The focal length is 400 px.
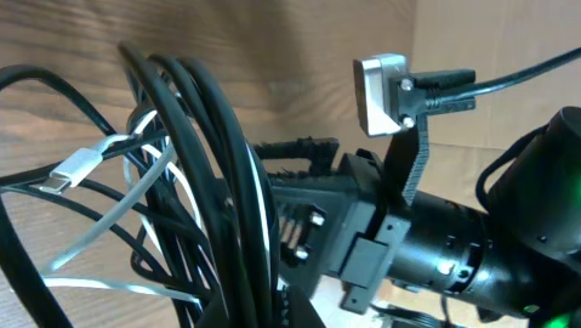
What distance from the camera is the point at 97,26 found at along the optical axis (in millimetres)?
280

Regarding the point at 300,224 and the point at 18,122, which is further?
the point at 18,122

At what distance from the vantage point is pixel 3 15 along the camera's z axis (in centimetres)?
22.8

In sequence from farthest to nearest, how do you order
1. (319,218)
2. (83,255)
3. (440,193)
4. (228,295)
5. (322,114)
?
(440,193)
(322,114)
(83,255)
(319,218)
(228,295)

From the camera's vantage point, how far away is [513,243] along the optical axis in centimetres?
23.1

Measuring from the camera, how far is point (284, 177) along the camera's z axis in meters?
0.204

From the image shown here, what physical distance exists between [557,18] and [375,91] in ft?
2.421

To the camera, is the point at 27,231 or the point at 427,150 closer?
the point at 427,150

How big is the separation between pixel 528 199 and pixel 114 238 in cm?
28.9

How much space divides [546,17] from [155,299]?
82.2 cm

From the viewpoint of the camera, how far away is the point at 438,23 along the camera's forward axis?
2.811 ft

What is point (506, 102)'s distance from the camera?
31.85 inches

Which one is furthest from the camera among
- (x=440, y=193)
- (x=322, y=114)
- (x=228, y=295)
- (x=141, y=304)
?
(x=440, y=193)

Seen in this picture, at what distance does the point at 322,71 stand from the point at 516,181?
391 mm

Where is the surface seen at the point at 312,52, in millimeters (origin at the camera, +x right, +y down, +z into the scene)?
(28, -151, 541)

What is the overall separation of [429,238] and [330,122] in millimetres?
403

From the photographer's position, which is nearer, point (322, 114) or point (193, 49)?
point (193, 49)

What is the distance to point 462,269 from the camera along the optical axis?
0.226 m

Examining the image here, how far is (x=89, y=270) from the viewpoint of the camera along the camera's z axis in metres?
0.297

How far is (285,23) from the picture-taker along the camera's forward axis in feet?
1.576

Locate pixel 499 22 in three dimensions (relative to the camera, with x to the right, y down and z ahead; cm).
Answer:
(40.7, -27.7, 80.0)

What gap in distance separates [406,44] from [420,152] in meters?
0.728

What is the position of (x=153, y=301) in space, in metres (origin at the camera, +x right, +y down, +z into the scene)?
(-0.128, 0.128, 0.356)
